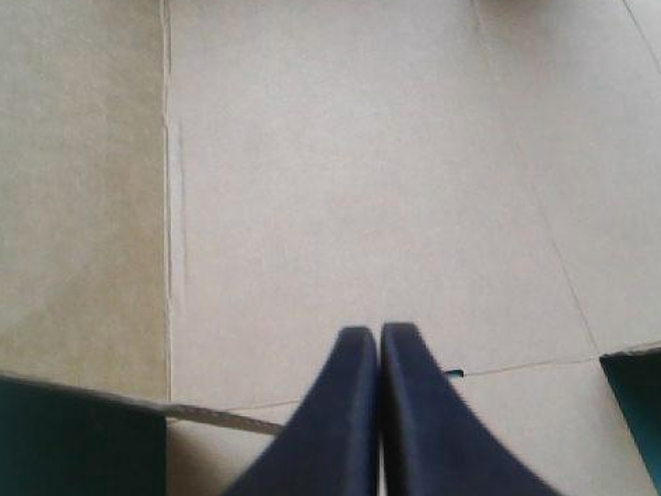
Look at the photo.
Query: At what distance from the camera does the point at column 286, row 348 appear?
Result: around 28.5 centimetres
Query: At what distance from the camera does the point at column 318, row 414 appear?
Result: around 8.9 centimetres
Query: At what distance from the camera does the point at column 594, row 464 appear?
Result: around 27.2 centimetres
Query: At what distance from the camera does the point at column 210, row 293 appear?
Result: around 29.7 centimetres
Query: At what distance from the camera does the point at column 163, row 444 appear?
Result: around 26.9 centimetres
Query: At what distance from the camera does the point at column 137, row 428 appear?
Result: around 27.2 centimetres
